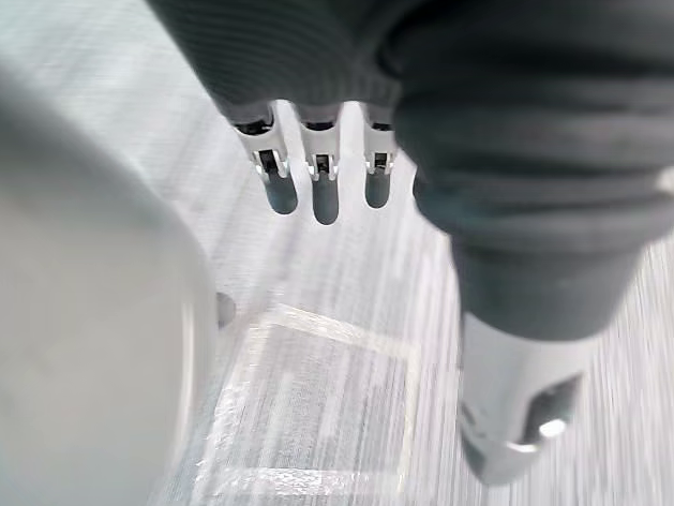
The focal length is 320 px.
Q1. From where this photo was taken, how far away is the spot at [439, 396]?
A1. 645 millimetres

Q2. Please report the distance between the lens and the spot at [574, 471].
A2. 775 millimetres

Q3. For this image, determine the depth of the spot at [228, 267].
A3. 508 millimetres

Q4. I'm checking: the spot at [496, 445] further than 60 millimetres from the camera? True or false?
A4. true

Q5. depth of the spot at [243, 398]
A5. 476 millimetres

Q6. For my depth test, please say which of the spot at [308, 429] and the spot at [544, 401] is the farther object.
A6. the spot at [308, 429]

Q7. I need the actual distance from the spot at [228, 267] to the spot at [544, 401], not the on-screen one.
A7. 473 millimetres

